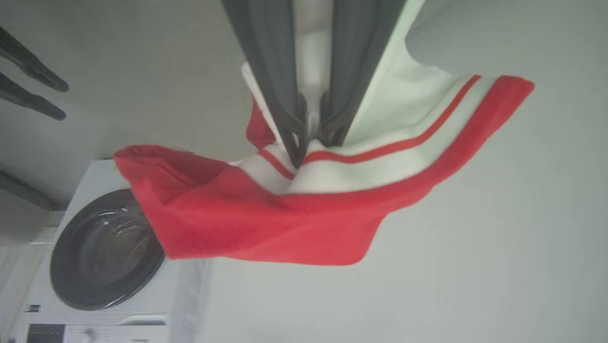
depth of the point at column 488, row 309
12.4in
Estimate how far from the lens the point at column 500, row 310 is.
12.0in
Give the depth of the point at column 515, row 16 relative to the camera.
16.0in
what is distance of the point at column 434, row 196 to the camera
16.3in
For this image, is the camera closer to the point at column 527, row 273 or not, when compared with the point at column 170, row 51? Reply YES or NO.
YES
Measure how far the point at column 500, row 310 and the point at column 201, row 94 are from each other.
24.7in
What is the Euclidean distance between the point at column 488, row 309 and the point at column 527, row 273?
2.8in
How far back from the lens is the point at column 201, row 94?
18.9in
